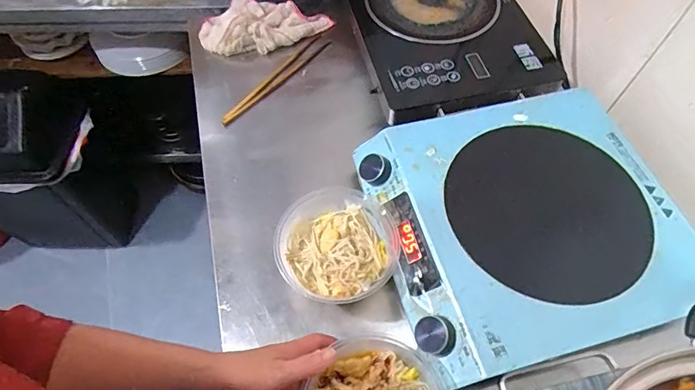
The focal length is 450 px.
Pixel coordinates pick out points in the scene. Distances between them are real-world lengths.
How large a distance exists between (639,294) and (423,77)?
40.1 centimetres

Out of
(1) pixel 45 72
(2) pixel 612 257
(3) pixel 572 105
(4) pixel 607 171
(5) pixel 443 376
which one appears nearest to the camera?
(5) pixel 443 376

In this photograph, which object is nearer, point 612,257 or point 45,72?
point 612,257

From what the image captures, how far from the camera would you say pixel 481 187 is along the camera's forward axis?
1.896 feet

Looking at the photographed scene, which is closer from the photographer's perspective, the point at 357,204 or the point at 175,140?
the point at 357,204

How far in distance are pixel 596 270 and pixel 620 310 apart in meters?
0.05

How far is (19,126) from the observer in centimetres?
105.4

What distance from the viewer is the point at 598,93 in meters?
0.73

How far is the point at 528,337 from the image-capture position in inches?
18.84

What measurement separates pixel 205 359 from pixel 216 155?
0.35 m

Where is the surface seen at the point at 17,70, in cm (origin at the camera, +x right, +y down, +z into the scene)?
(-87.7, -33.1, 118.3)

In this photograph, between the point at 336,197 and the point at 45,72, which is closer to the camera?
the point at 336,197

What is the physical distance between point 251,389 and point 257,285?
0.593 feet

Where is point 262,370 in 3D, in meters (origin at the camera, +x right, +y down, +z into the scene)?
(-0.080, 0.165, 0.425)

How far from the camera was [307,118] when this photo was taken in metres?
0.74

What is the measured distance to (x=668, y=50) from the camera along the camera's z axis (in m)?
0.60

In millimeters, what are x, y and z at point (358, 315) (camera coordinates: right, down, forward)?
(14, 152, 568)

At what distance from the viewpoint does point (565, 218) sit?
55.7 cm

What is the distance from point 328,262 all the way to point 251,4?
1.804ft

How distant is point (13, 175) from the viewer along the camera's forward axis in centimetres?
107.1

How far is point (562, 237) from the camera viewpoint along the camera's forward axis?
0.54 metres

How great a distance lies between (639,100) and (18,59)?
1.42 m

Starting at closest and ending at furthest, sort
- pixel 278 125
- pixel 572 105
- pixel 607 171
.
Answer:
pixel 607 171
pixel 572 105
pixel 278 125
